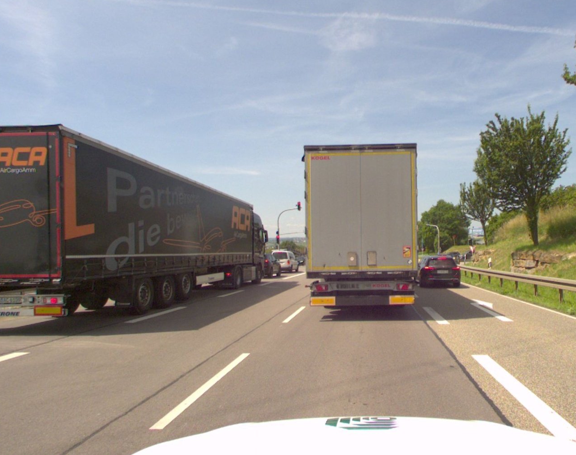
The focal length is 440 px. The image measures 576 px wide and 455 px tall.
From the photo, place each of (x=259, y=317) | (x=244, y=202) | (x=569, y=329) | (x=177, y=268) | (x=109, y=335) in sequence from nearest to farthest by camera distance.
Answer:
(x=569, y=329), (x=109, y=335), (x=259, y=317), (x=177, y=268), (x=244, y=202)

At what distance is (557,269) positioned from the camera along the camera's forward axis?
17.3 meters

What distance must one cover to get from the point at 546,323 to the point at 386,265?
11.9 ft

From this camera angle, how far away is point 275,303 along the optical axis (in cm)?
1372

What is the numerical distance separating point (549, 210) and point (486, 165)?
10878 millimetres

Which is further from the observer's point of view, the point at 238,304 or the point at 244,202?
the point at 244,202

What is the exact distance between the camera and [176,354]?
23.1 ft

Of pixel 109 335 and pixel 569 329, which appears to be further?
pixel 109 335

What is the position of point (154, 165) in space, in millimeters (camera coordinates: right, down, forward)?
(-3492, -1624, 12620)

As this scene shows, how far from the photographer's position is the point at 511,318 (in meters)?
9.32

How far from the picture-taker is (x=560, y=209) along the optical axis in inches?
954

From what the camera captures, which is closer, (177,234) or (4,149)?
(4,149)

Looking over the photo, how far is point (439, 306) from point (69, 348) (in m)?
8.89

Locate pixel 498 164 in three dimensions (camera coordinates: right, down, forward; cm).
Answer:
(1064, -314, 2080)

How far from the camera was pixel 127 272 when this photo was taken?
11087 millimetres

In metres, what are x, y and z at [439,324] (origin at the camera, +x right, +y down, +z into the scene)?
(3.26, 2.05, 8.88)

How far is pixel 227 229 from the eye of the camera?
60.8ft

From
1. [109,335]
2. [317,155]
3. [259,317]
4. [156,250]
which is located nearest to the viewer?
[109,335]

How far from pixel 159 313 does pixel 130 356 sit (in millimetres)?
5302

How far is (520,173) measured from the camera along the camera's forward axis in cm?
2023

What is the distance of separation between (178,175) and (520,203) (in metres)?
17.2

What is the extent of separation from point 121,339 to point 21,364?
1894mm

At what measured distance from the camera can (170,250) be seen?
524 inches
